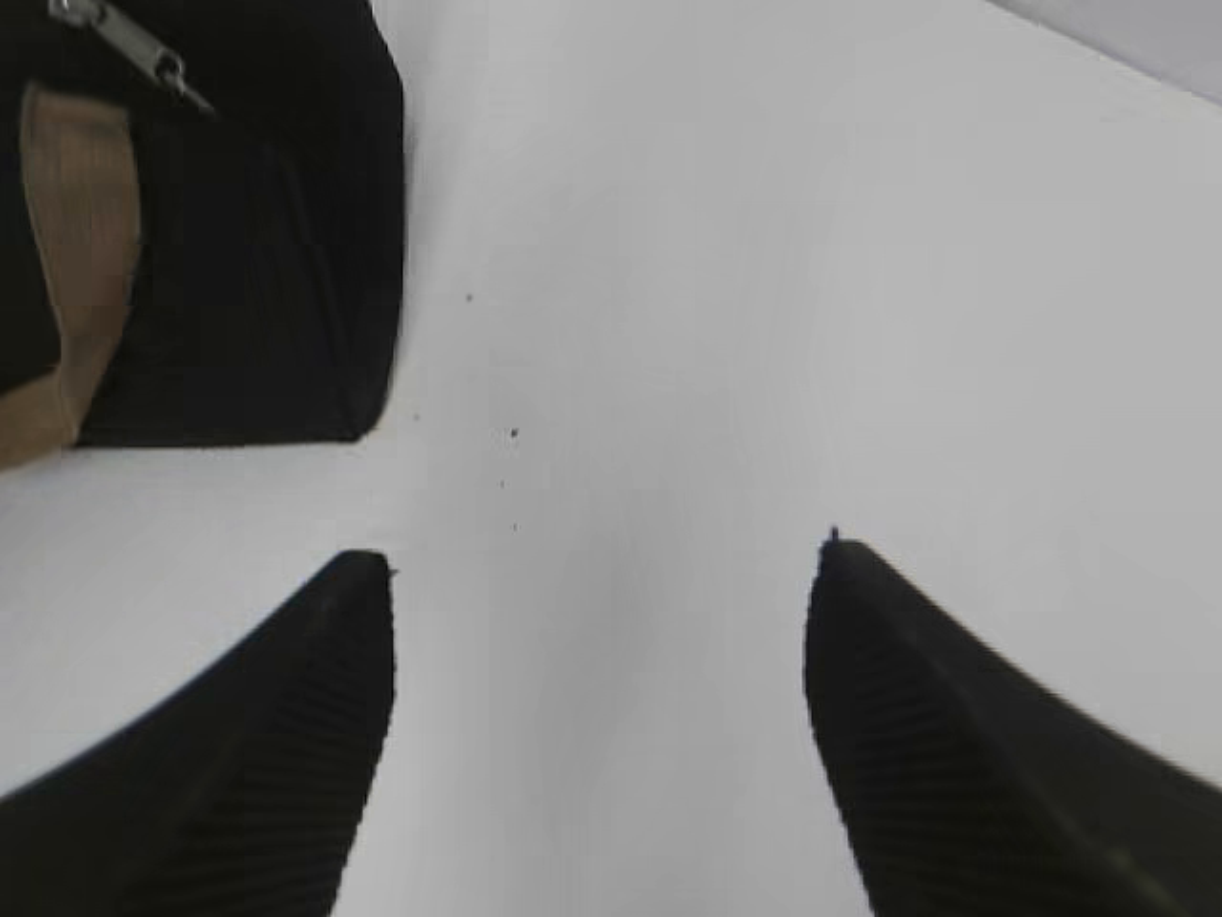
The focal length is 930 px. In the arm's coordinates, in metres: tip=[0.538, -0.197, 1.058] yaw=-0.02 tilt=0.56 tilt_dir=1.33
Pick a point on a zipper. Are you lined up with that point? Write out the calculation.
Zipper: at (146, 52)
Spot straight below the gripper: (502, 562)
Offset right in the image ≈ -0.101 m
Offset up in the image ≈ 0.138 m
Image right, in the arm's axes = (cos(yaw), sin(yaw)) = (cos(-0.02), sin(-0.02)) = (1.000, -0.020)
Image up, in the arm's axes = (-sin(yaw), cos(yaw)) = (0.020, 1.000)
Move = offset right × image right + offset up × image up = -0.101 × (1.000, -0.020) + 0.138 × (0.020, 1.000) = (-0.098, 0.140) m
New position = tip + move = (0.538, -0.197) + (-0.098, 0.140) = (0.440, -0.057) m
Length of the move = √((-0.098)² + 0.140²) = 0.171 m
Lined up (within 0.02 m)? 0.171 ≥ 0.02, so no
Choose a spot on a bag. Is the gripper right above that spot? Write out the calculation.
Bag: at (239, 325)
Spot straight below the gripper: (502, 562)
Offset right in the image ≈ -0.094 m
Offset up in the image ≈ 0.084 m
Image right, in the arm's axes = (cos(yaw), sin(yaw)) = (cos(-0.02), sin(-0.02)) = (1.000, -0.020)
Image up, in the arm's axes = (-sin(yaw), cos(yaw)) = (0.020, 1.000)
Move = offset right × image right + offset up × image up = -0.094 × (1.000, -0.020) + 0.084 × (0.020, 1.000) = (-0.092, 0.086) m
New position = tip + move = (0.538, -0.197) + (-0.092, 0.086) = (0.446, -0.111) m
Length of the move = √((-0.092)² + 0.086²) = 0.126 m
Lined up (within 0.02 m)? 0.126 ≥ 0.02, so no
